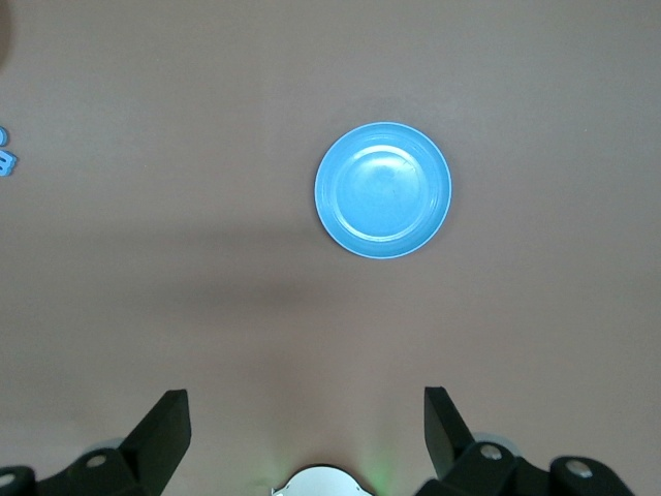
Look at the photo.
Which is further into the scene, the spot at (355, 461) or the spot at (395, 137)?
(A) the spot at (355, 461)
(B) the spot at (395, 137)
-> (A)
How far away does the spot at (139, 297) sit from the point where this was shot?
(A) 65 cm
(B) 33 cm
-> (A)
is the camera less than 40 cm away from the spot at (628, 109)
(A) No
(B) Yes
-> (A)
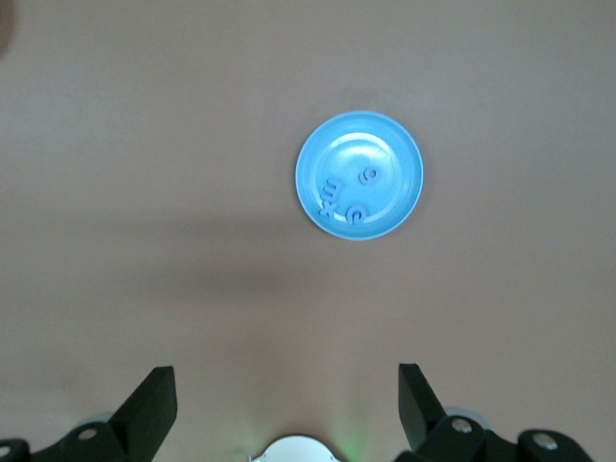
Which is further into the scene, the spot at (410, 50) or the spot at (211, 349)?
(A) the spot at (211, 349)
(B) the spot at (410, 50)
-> (A)
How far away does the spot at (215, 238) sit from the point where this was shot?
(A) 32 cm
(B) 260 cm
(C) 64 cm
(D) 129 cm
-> (C)
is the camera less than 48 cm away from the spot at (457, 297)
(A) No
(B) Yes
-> (A)
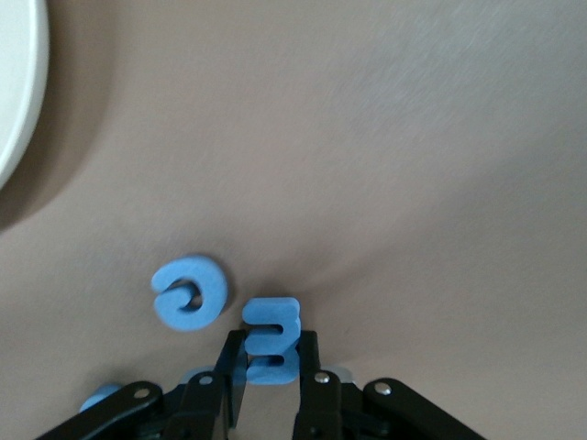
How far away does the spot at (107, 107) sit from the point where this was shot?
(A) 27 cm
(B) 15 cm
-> (B)
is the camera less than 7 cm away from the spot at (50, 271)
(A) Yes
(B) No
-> (B)
